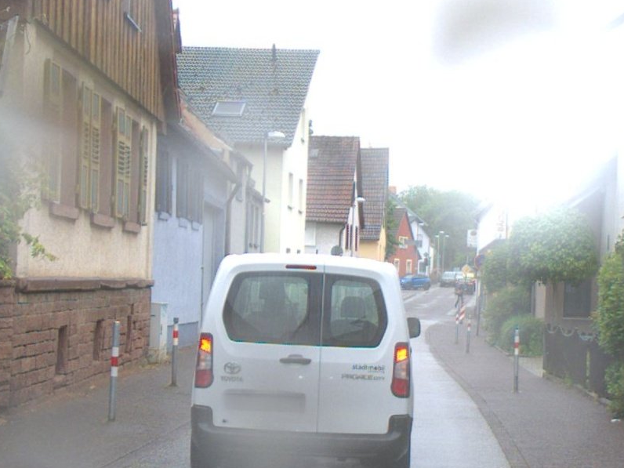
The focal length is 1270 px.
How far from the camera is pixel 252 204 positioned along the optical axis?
42.0m

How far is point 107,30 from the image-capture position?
17143 mm

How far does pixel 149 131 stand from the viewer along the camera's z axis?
822 inches

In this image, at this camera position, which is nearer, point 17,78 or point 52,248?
point 17,78

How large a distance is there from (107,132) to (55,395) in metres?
4.57

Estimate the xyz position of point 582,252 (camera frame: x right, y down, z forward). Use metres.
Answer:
(7.13, 0.48, 33.04)

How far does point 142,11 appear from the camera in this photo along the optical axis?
19771 mm

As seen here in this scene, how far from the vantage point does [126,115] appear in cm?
1869

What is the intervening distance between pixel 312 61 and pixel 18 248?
41603 mm

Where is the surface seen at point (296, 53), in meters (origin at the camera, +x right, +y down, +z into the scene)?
(-0.64, -7.37, 54.82)

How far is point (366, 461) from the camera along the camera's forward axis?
30.8ft

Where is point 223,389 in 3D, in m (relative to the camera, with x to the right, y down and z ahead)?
(-0.66, 1.12, 9.53)

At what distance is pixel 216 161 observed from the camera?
30097 millimetres

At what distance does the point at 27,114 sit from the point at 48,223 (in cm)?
160

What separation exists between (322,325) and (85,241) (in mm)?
7614

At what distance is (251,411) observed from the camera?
955 centimetres

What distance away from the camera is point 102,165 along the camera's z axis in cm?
1718

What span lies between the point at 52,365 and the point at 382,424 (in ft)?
20.7

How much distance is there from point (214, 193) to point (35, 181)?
1973 centimetres
